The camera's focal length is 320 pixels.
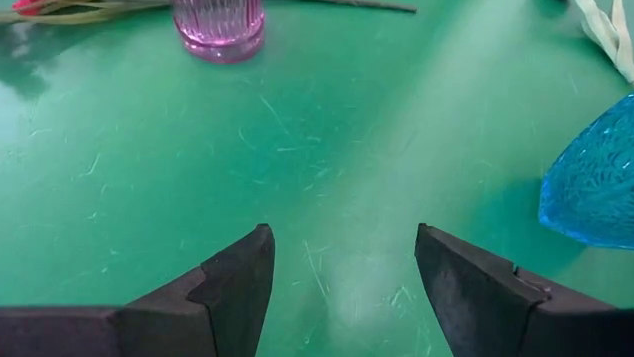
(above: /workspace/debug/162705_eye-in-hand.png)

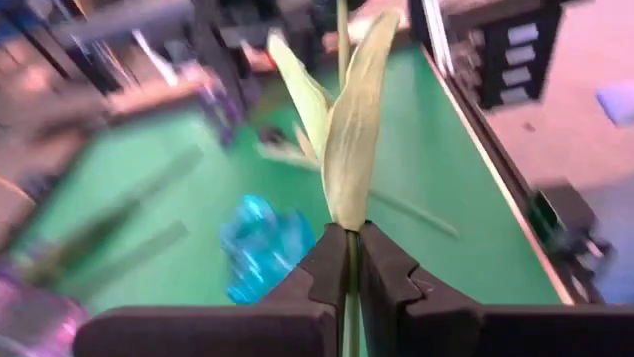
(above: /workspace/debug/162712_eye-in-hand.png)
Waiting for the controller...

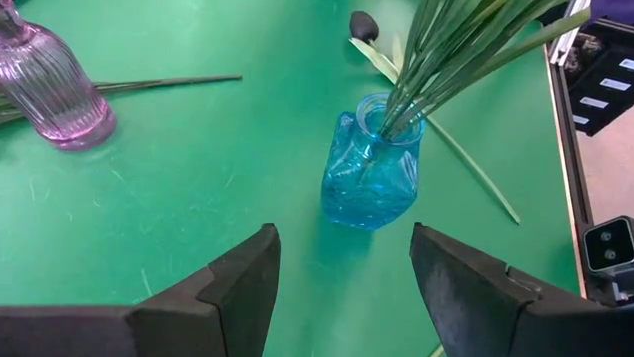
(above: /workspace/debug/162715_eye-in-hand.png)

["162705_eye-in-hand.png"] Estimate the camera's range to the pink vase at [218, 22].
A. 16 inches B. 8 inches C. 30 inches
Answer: B
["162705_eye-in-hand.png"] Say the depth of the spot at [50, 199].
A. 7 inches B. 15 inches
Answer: A
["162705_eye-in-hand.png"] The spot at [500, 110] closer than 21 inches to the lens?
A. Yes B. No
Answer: A
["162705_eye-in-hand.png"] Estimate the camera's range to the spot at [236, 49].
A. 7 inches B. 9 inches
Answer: B
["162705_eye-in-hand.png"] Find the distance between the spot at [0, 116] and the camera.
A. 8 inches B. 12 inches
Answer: A
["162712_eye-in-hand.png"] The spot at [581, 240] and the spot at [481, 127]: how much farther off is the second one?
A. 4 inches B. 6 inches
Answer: B
